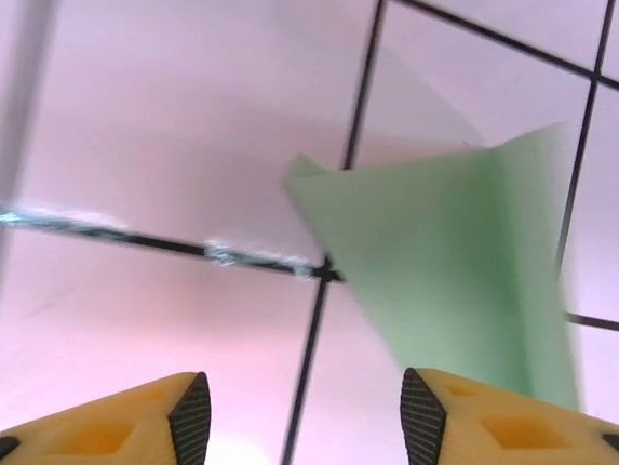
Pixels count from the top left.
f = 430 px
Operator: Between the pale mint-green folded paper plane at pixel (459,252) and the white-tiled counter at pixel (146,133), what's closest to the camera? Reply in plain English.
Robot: The white-tiled counter is nearer.
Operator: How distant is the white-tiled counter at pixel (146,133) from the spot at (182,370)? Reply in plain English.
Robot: Best guess: 7.5 centimeters.
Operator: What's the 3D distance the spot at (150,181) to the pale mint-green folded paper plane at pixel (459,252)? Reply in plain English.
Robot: Somewhere around 11.4 centimeters.
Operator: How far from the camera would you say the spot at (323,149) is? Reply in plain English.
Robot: Roughly 14.5 centimeters from the viewpoint.
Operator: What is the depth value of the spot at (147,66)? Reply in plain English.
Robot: Somewhere near 12.7 centimeters.
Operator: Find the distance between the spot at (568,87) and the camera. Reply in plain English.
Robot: It's roughly 17.5 centimeters from the lens.
